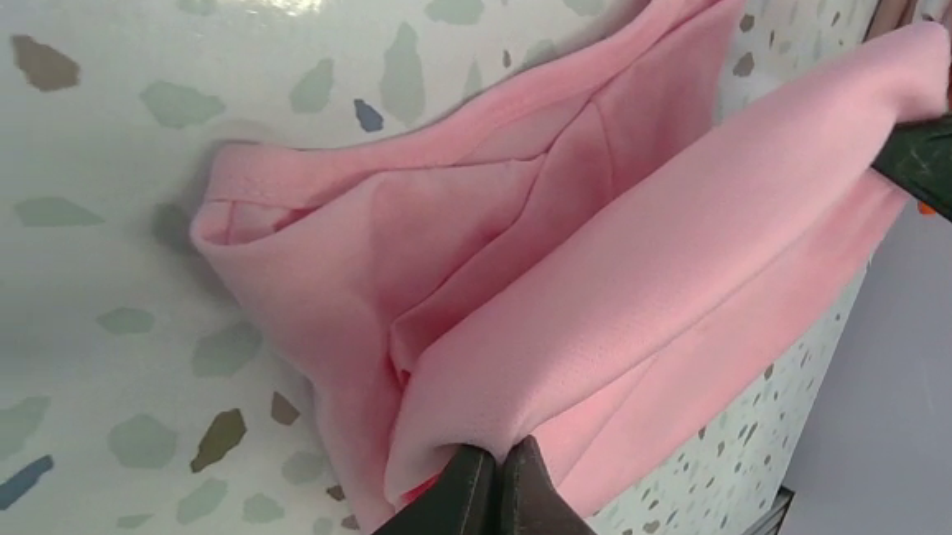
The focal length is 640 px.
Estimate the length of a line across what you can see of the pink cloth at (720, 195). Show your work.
Physical span ≈ 23.3 cm
Edge pixels: (306, 373), (945, 99)
Span in pixels = √((945 - 306)² + (373 - 99)²) = 695 px
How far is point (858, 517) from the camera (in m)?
0.765
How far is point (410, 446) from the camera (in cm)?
14.8
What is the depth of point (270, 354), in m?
0.183
